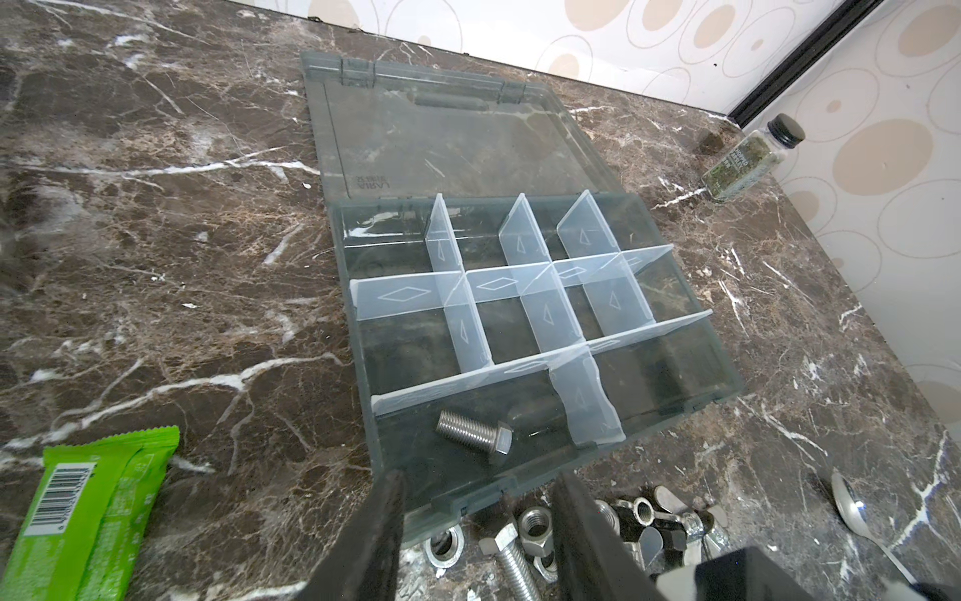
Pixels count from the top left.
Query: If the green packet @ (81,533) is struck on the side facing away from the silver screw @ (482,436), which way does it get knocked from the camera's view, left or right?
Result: right
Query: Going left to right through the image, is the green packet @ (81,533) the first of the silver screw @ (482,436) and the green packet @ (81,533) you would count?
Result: yes
